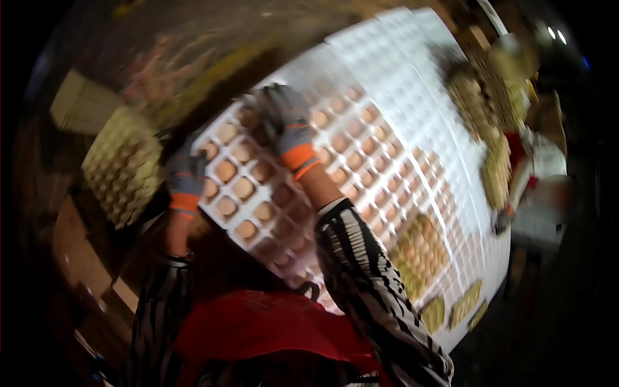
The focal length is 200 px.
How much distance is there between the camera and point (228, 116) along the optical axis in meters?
0.377

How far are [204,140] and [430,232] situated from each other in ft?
2.138

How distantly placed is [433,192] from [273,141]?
1.794 ft

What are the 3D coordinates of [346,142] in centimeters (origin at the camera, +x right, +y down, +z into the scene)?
(8.7, -11.0, 46.5)

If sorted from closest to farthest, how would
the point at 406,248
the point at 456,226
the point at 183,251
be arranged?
the point at 183,251, the point at 406,248, the point at 456,226

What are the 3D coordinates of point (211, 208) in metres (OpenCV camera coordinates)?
(-0.213, 0.045, 0.386)

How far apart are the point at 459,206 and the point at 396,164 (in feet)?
1.341

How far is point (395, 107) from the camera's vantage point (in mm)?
498

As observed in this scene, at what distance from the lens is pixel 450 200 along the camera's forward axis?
1.990 feet

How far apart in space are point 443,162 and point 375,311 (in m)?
0.582

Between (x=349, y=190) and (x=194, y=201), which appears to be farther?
(x=349, y=190)

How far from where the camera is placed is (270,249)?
446mm

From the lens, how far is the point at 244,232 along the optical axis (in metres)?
0.449

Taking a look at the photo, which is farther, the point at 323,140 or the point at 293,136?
the point at 323,140

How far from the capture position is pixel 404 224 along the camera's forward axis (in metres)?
0.543

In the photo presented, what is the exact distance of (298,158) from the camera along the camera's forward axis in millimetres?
330

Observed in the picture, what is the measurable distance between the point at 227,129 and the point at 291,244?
0.308 m

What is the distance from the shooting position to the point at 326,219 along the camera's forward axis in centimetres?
32.3

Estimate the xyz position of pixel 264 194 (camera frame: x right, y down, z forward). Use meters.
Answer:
(-0.100, 0.015, 0.418)

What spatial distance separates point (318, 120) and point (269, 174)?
6.88 inches

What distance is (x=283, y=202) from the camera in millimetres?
451

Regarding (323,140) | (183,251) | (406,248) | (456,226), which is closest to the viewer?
(183,251)
